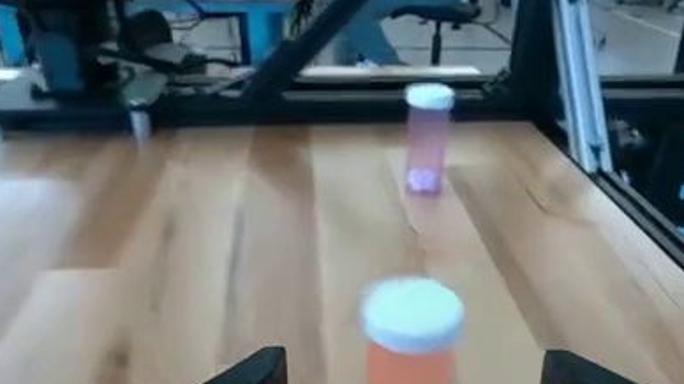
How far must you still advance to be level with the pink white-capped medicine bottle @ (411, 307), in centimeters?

4.6

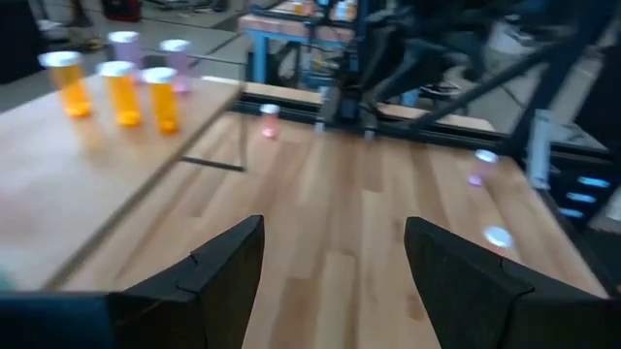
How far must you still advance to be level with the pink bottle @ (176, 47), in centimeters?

30.8

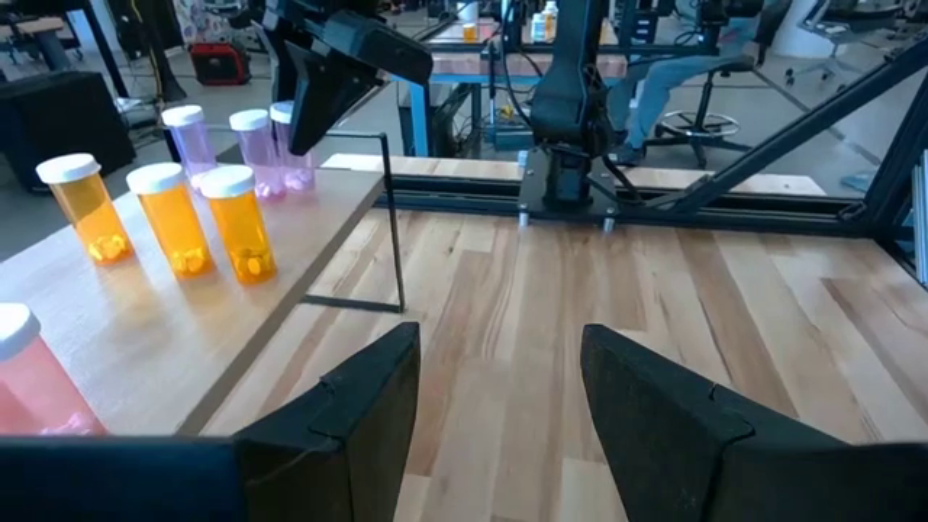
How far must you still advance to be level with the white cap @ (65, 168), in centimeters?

16.4

